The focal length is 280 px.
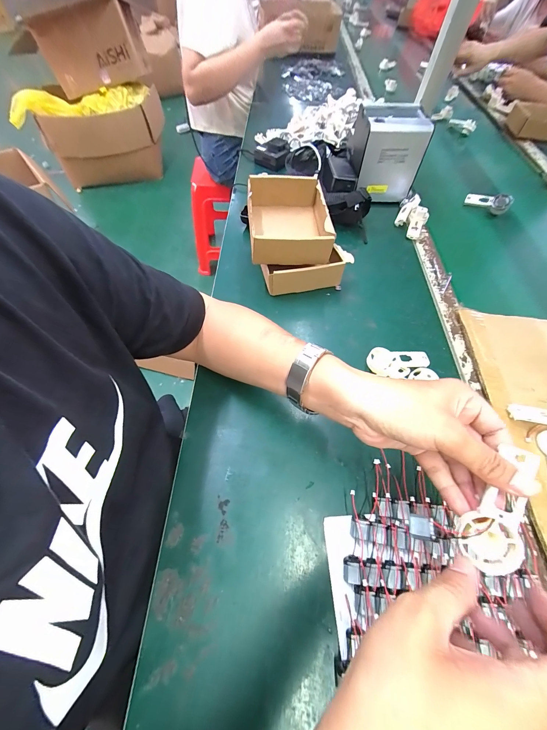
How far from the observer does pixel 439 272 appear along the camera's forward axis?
530 mm

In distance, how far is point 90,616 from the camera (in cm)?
20.0

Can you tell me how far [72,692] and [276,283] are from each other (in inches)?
19.13

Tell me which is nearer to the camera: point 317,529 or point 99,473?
point 99,473

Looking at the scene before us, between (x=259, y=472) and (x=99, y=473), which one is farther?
(x=259, y=472)

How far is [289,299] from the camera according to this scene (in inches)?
19.50

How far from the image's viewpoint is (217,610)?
28.0cm

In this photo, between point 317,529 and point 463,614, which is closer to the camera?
point 463,614

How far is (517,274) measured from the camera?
62.2 cm

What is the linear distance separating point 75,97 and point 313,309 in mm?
2193

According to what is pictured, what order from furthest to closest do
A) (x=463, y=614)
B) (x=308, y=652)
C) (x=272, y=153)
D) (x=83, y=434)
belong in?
(x=272, y=153) > (x=308, y=652) > (x=83, y=434) > (x=463, y=614)

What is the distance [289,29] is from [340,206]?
24.07 inches

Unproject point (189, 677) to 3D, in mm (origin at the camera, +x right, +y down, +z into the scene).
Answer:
(-78, 287, 254)

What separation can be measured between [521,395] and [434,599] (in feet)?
1.178

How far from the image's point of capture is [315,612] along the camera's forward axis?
281 mm

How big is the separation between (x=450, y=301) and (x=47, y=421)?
586 mm

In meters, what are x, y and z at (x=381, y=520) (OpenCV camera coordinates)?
(0.122, 0.174, 0.309)

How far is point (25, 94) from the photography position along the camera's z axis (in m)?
1.510

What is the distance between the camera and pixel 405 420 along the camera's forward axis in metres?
0.210

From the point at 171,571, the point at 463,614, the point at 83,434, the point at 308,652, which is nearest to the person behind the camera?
the point at 463,614

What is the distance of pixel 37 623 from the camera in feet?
0.549

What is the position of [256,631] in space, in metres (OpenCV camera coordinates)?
(-0.017, 0.264, 0.272)

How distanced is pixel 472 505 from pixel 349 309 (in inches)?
13.14
